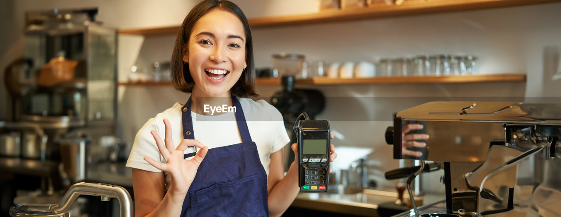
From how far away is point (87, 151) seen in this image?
2.96 meters

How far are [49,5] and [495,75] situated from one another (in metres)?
3.03

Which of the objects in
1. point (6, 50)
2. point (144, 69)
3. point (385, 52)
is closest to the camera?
point (385, 52)

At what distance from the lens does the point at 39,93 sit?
360 cm

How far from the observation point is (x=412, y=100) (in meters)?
2.28

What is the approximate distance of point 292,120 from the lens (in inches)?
93.7

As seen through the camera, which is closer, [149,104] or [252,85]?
[252,85]

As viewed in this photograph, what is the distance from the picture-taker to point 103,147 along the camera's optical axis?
328cm

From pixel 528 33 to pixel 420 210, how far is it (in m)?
1.42

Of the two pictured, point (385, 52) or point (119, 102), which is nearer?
point (385, 52)

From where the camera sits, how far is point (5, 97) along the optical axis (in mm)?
3830

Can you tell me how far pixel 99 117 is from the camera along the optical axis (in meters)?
3.36

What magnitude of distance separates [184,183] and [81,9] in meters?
2.85

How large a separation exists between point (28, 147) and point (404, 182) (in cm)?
261

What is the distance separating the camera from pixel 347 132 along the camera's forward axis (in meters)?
2.67

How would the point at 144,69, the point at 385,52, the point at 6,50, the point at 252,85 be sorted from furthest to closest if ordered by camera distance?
the point at 6,50, the point at 144,69, the point at 385,52, the point at 252,85

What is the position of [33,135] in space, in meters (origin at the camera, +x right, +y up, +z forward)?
(-1.73, -0.19, 3.34)

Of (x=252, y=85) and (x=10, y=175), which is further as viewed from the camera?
(x=10, y=175)

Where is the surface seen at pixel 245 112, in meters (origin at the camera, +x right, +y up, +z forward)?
(-0.09, -0.01, 1.16)

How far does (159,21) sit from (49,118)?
170 centimetres

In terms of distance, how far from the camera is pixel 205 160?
108cm

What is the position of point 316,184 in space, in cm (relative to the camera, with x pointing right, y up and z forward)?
(7, -15, 92)

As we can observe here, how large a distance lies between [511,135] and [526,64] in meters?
1.40
